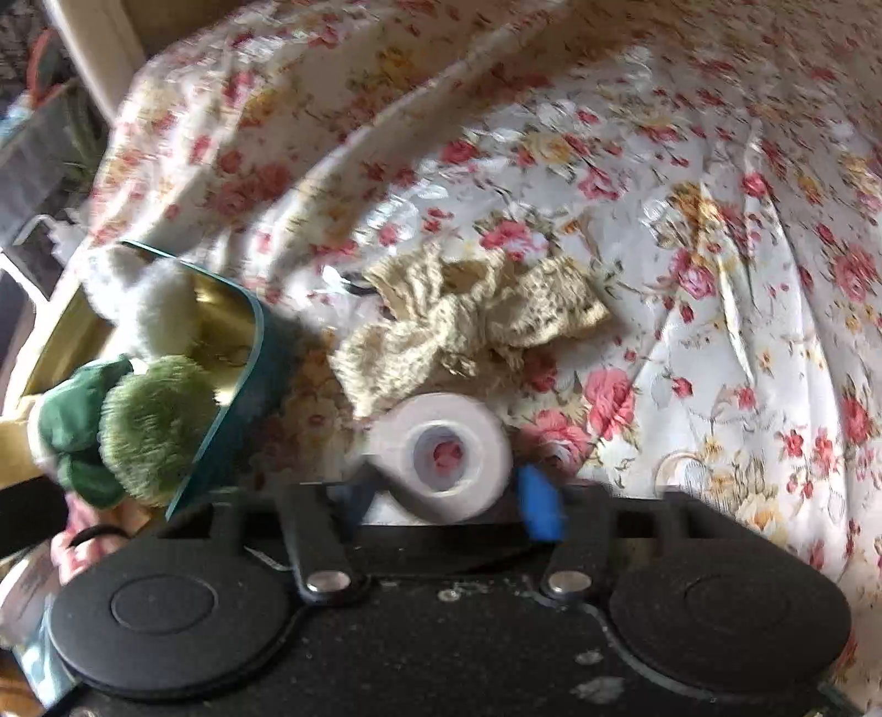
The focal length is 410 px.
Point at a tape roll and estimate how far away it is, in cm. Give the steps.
Position in the image: (442, 451)
Edge pixels: (413, 398), (475, 515)
Span in the image = √((475 - 413)² + (515 - 398)²) = 132 px
Real span ≈ 4.3 cm
Depth = focal length × real span / span in the image = 410 × 4.3 / 132 = 13.4 cm
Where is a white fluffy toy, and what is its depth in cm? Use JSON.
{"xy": [148, 299], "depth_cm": 16.7}
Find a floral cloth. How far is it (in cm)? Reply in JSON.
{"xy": [696, 150], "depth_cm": 19.4}
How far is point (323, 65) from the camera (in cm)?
20.5
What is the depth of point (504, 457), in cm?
12.7
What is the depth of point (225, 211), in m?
0.237
